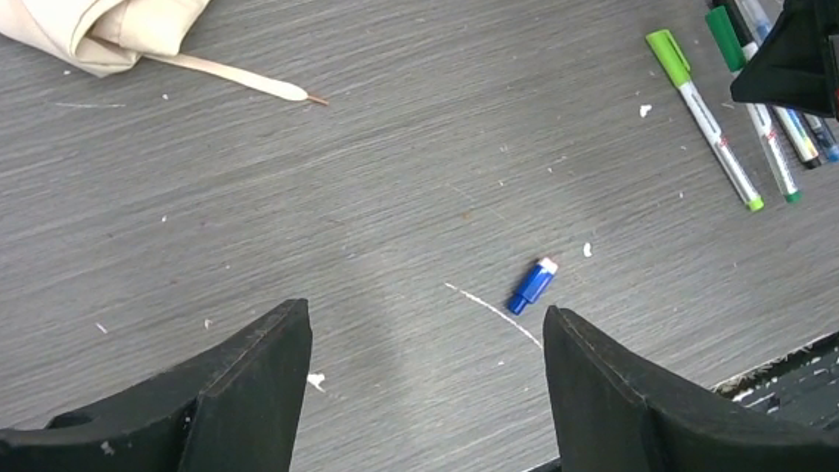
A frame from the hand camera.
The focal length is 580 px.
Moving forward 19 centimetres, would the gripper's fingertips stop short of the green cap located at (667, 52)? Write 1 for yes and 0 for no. 1
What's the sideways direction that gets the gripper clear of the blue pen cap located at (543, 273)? left
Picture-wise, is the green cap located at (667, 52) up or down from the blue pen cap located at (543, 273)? up
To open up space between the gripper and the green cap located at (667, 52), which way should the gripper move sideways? left
